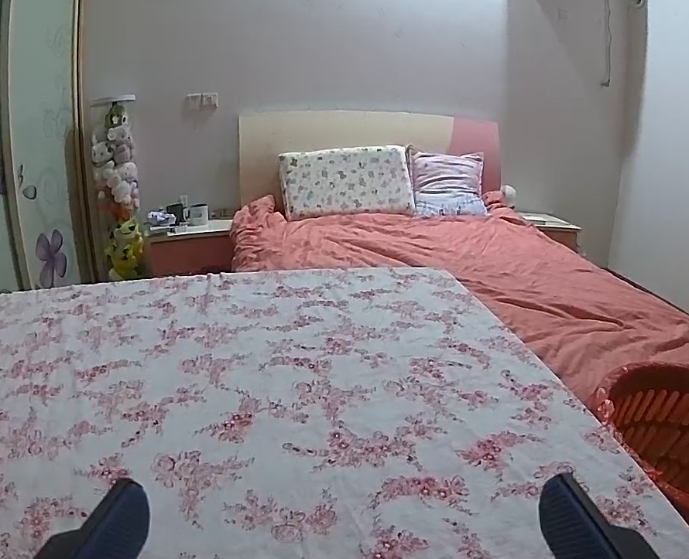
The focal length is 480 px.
Please tell me the depth of the spot at (337, 514) as seen from the camera. No need to be exact. Write numbers in words.
twenty-six centimetres
Straight-line distance, the spot at (318, 45) to the spot at (25, 183)? No need to be exact. Write numbers in words.
one hundred sixty centimetres
Which is the more faraway one, the spot at (318, 45) or the spot at (639, 465)?
the spot at (318, 45)
Looking at this photo, would you say the spot at (25, 183) is nearer to the camera than the spot at (145, 4)? Return a boolean.
true
Is the separation between the spot at (671, 46) and the camera under 500 centimetres? Return a boolean.
true
distance from camera to the spot at (401, 96)? No need to be exact. Write numbers in words.
two hundred fifty-one centimetres
